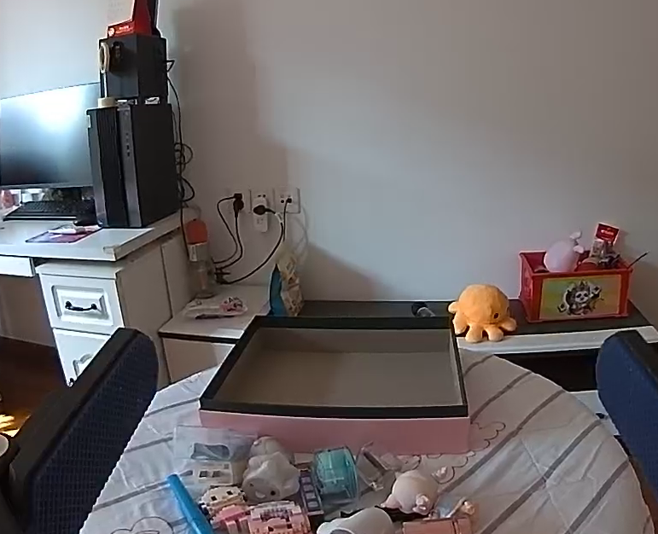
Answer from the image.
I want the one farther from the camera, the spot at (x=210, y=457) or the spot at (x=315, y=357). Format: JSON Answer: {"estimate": "spot at (x=315, y=357)"}
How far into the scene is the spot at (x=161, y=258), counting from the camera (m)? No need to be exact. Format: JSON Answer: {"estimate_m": 1.6}
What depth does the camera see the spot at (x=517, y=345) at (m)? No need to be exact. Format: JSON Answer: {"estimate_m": 1.4}
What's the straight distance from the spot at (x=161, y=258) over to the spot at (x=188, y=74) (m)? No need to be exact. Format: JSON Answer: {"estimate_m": 0.6}
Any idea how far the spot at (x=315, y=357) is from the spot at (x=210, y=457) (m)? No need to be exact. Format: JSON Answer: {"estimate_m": 0.3}
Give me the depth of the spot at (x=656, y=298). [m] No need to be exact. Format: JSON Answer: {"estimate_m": 1.6}
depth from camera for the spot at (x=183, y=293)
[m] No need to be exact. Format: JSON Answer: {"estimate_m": 1.7}
